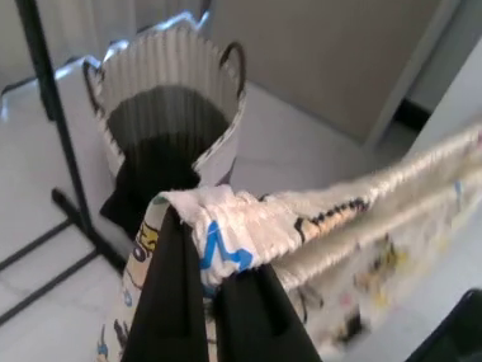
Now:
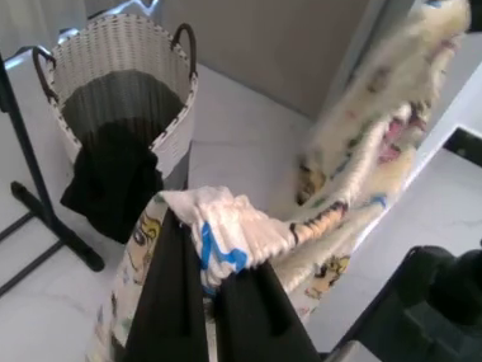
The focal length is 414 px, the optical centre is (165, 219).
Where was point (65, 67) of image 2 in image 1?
[113, 79]
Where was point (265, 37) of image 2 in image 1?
[316, 57]
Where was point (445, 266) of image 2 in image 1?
out of view
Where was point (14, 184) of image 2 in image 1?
[55, 191]
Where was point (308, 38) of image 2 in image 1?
[361, 60]
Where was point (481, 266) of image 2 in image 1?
out of view
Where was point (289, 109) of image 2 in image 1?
[337, 131]
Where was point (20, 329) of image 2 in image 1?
[51, 336]
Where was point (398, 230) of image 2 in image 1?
[449, 265]
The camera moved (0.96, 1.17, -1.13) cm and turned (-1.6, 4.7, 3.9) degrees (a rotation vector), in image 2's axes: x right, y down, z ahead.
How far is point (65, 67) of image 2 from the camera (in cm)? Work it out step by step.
In image 1: (113, 79)
Lens distortion: small
With the camera's turn undone = (113, 79) rotated by (1.6, -4.7, -3.9) degrees = (67, 69)
Parallax in x = 67 - 65 = 2 px, too small to triangulate
Estimated depth ≈ 100.7 cm
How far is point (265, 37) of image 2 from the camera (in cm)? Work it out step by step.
In image 1: (316, 57)
Lens distortion: small
With the camera's turn undone = (316, 57) rotated by (1.6, -4.7, -3.9) degrees = (269, 39)
Parallax in x = 269 - 265 = 4 px, too small to triangulate
Estimated depth ≈ 144.9 cm
